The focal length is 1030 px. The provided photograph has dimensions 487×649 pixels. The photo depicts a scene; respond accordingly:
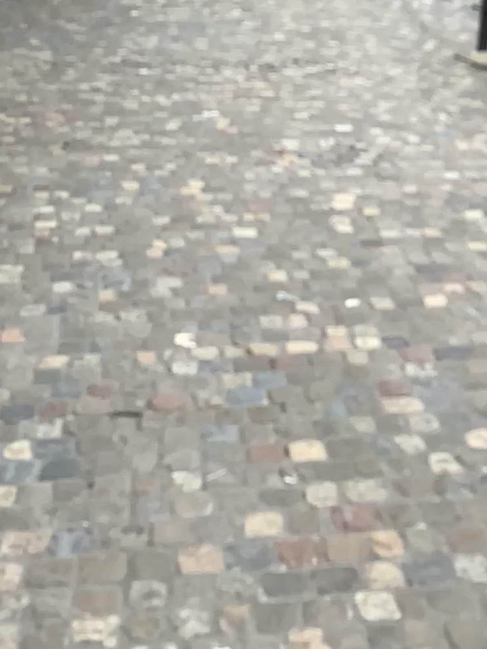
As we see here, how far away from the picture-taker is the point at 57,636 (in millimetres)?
2110

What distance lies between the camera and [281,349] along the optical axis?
3.30 m

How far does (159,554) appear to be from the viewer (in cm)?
235

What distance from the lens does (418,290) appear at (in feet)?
12.2

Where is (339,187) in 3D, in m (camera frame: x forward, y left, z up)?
(4.71, -0.45, 0.63)

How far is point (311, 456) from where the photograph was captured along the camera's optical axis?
2716 mm

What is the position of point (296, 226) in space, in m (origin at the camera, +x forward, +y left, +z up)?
(4.30, -0.22, 0.41)

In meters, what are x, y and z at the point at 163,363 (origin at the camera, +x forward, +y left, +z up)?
(3.21, 0.25, -0.12)

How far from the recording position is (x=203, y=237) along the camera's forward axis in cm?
420

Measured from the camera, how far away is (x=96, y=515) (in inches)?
98.1

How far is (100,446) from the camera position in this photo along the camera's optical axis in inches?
109

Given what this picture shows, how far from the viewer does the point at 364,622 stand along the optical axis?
214 cm
